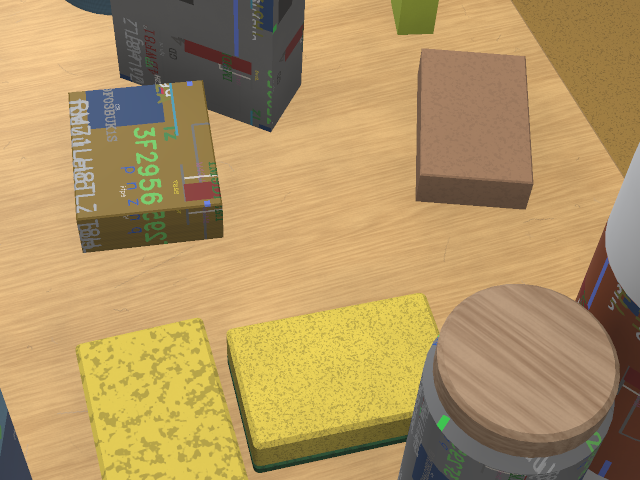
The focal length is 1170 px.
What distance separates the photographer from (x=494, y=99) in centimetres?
62.6

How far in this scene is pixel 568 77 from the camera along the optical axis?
61.56 inches

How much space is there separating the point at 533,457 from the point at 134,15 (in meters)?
0.337

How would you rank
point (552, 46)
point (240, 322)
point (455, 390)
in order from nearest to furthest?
1. point (455, 390)
2. point (240, 322)
3. point (552, 46)

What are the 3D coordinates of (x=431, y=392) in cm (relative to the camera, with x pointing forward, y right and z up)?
(40.2, 3.8, -5.2)

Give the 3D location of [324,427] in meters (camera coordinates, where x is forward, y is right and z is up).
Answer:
(0.502, 0.002, -0.080)

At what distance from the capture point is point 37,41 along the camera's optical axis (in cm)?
66.8

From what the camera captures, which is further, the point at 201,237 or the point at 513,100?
the point at 513,100

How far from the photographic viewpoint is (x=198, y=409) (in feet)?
1.640

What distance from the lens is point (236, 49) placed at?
1.953ft

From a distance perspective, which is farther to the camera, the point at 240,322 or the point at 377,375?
the point at 240,322

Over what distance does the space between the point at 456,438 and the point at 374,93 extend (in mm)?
303

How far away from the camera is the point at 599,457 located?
0.470m

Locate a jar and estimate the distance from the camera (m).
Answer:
(513,390), 0.384 m

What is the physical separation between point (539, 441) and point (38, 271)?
29.3 centimetres

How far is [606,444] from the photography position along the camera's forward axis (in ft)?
1.510

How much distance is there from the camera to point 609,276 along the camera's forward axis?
408 millimetres

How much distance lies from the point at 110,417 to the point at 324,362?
3.80 inches
